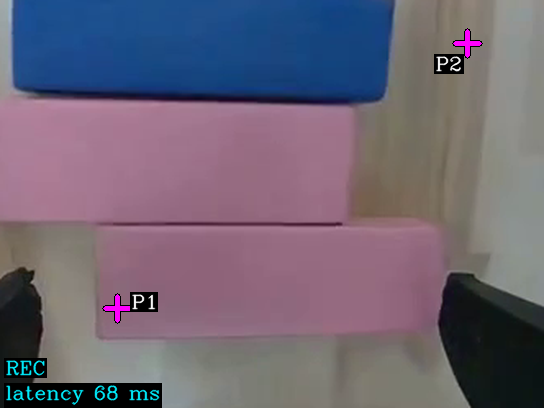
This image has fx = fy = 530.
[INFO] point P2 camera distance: 130mm
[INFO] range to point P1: 105mm
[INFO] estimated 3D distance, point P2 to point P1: 99mm
